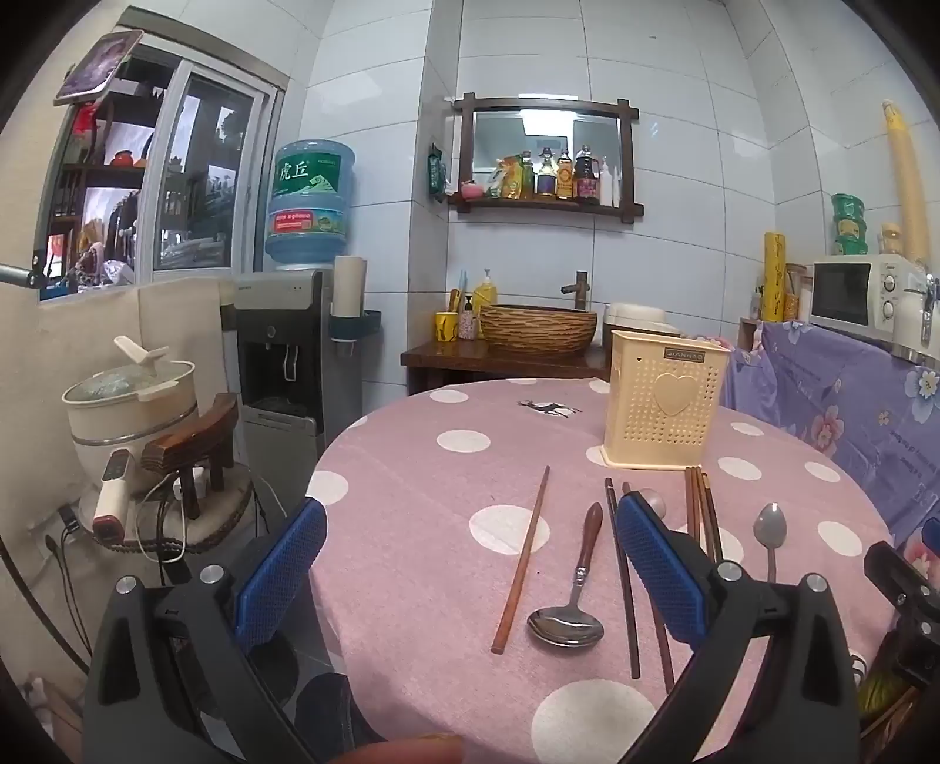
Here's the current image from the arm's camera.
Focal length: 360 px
**Question:** From the camera's view, which way should the brown chopstick seen at (719, 553) be slid if it is meant to get closer to the wooden chopstick seen at (504, 627) sideways: left or right?
**Answer:** left

**Question:** A person facing toward the camera: which side of the brown chopstick seen at (719, 553) is the wooden chopstick seen at (504, 627) on for them, right or left?
**Answer:** right

